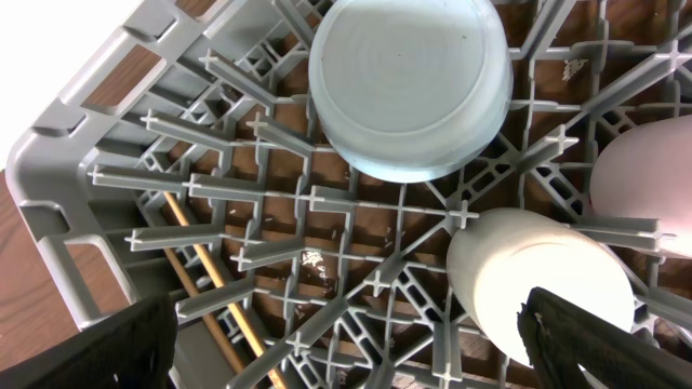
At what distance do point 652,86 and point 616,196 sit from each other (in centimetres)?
8.5

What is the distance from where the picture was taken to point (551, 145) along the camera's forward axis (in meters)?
0.160

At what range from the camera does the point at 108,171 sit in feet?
0.748

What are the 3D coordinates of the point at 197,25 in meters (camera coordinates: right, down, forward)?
(-0.100, -0.115, 0.239)

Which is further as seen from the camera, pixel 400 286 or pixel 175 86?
pixel 175 86

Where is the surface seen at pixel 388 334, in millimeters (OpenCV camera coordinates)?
(31, 97, 240)

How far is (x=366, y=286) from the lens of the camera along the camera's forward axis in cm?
25.0

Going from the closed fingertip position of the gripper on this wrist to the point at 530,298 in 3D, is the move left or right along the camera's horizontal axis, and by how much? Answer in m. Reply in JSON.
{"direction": "right", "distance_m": 0.050}

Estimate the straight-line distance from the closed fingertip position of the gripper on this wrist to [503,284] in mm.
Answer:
80

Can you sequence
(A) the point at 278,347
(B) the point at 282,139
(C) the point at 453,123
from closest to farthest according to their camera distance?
(C) the point at 453,123, (B) the point at 282,139, (A) the point at 278,347

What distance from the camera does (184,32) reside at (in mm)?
238

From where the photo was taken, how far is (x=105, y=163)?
0.287 m

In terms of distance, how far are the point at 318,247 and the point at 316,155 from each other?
7.1 cm

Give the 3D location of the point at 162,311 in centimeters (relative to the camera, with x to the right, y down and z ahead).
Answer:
(-4.6, 3.0, 8.9)

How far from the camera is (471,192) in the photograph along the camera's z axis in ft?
0.758

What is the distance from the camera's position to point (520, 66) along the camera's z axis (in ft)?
0.761

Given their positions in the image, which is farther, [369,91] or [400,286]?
[400,286]

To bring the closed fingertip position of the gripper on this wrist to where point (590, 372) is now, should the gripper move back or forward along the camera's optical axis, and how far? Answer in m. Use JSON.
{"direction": "back", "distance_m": 0.024}

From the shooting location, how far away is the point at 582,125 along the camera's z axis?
21.7 cm

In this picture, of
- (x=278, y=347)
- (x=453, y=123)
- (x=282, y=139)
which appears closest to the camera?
(x=453, y=123)

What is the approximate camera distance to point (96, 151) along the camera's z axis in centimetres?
27.3

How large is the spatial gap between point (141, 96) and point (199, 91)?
4.8 cm

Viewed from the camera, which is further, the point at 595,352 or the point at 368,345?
the point at 368,345

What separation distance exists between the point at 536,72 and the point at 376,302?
192mm

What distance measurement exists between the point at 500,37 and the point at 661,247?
11.6 centimetres

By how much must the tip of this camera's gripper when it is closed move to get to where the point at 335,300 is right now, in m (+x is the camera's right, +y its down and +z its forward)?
(-0.005, 0.040, 0.147)

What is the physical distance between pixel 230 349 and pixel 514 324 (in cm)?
21.1
